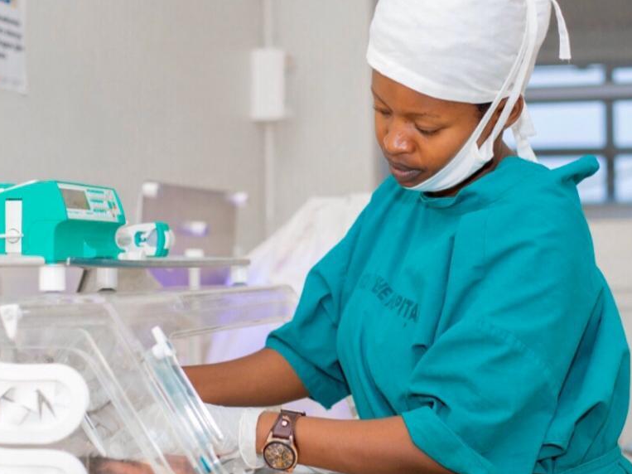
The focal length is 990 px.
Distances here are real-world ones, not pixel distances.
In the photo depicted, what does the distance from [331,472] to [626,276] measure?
3.10m

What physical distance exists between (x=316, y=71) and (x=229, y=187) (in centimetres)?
88

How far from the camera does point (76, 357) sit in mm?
1109

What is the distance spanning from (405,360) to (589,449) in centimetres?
27

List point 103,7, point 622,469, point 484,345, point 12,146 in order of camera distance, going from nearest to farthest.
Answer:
point 484,345
point 622,469
point 12,146
point 103,7

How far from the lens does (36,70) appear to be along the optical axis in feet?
7.87

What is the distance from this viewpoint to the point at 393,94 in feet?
4.25

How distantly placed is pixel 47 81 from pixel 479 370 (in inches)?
64.9

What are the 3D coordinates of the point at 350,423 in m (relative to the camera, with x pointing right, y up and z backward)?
(0.04, -0.23, -1.21)

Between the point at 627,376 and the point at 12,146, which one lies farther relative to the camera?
the point at 12,146

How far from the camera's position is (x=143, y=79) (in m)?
3.00

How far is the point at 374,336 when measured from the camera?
1.34 m

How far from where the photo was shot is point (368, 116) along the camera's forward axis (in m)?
4.36

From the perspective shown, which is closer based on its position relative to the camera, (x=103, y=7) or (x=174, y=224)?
(x=174, y=224)

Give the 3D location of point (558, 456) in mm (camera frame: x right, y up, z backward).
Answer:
(310, -280, -1275)

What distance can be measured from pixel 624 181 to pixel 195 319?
3.21 meters

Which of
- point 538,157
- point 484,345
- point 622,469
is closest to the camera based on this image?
point 484,345

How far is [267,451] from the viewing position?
3.96ft

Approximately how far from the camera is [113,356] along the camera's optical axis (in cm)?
112

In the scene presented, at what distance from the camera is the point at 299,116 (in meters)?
4.44

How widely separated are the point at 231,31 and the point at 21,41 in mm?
1692

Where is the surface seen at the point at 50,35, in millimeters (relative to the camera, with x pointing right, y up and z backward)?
(-666, 507, -2480)

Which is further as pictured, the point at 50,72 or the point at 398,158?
the point at 50,72
